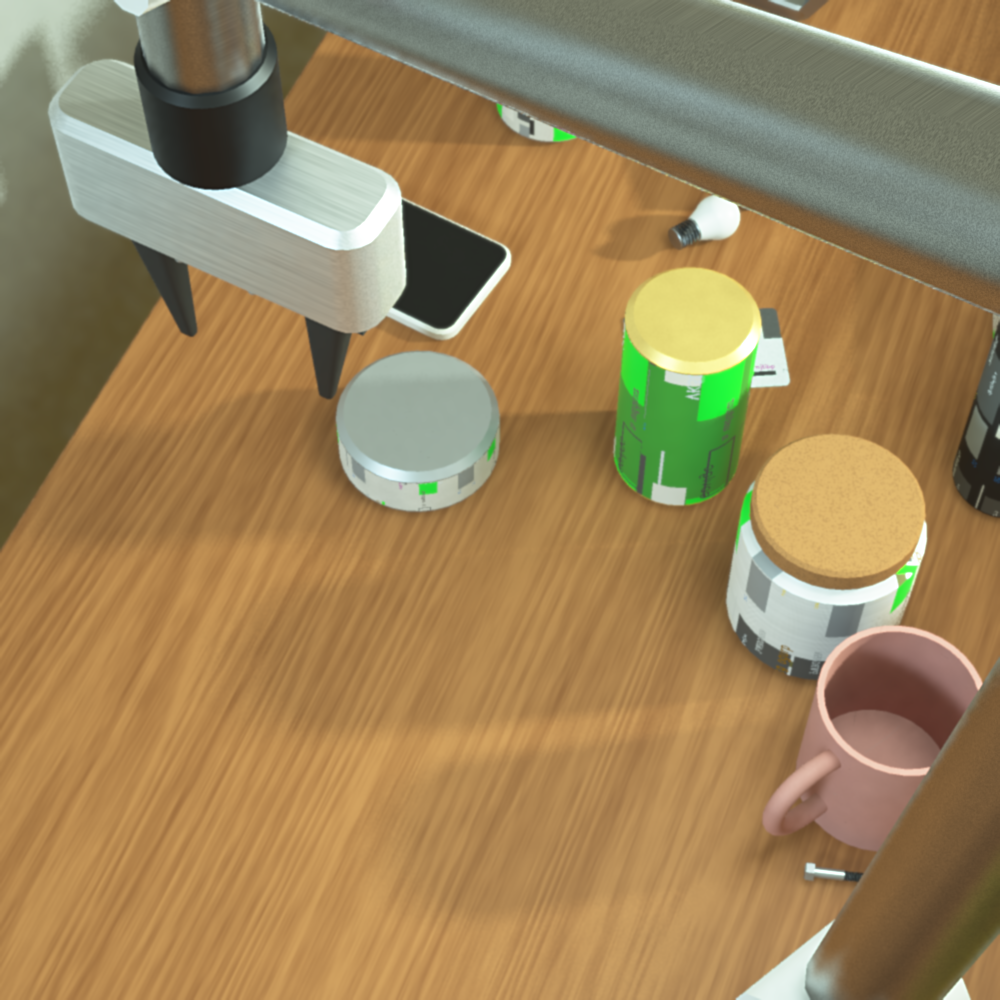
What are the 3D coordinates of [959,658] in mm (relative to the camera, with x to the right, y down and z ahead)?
(209, 72, 947)

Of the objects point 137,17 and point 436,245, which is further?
point 436,245

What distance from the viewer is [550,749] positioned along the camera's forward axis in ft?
3.32

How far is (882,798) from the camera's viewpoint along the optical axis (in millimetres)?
936

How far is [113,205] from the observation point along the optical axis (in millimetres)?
812

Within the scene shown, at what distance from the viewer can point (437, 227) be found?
46.64 inches

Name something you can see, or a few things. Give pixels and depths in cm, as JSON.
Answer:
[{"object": "can", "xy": [418, 430], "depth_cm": 107.3}, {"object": "mug", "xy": [881, 719], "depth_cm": 101.6}]

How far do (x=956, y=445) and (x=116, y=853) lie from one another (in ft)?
1.59

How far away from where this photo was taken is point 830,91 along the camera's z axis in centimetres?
43.6

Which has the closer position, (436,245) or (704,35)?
(704,35)

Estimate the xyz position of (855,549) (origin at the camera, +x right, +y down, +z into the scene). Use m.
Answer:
(0.164, 0.023, 0.958)

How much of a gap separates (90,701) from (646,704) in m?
0.27

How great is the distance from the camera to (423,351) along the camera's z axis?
1.10 metres

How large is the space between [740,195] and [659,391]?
546mm

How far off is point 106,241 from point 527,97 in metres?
0.98

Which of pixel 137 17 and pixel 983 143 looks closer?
pixel 983 143

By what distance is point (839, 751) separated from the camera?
0.93 metres

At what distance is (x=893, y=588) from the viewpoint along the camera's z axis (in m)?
0.97
